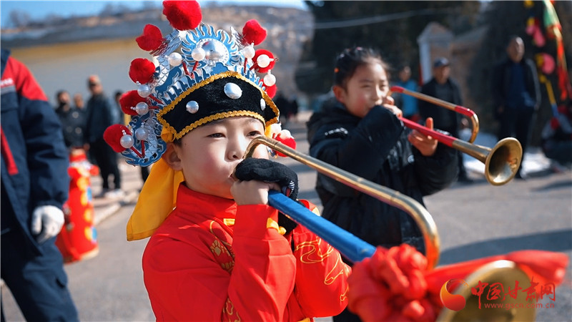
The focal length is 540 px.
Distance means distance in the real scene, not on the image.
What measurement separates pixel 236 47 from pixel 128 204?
7903 mm

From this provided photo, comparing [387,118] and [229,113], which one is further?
[387,118]

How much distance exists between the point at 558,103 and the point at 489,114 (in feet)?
9.32

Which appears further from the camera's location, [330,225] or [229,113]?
[229,113]

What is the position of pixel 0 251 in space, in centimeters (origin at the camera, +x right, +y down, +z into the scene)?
(-145, 46, 274)

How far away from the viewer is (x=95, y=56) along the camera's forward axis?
1727 cm

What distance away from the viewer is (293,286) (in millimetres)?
1524

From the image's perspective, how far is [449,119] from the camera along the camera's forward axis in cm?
784

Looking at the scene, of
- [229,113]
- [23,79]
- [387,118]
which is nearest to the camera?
[229,113]

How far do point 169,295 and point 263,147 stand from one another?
521mm

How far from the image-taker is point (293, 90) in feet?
228

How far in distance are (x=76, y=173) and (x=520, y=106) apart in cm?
633

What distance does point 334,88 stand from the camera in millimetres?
2795

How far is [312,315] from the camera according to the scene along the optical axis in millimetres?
1681

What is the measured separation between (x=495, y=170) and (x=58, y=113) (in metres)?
9.22

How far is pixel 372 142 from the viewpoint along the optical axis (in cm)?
241

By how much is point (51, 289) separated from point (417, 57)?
24.3 metres

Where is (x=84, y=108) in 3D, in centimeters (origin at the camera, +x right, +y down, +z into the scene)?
(-414, -108, 1107)

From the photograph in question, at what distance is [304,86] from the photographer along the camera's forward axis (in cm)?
4597

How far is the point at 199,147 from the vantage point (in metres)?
1.66

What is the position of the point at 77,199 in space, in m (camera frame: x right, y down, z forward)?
(-2.27, 0.42, 5.87)

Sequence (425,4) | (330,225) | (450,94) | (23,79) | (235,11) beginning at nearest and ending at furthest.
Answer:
1. (330,225)
2. (23,79)
3. (450,94)
4. (425,4)
5. (235,11)

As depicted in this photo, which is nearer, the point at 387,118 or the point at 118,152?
the point at 118,152
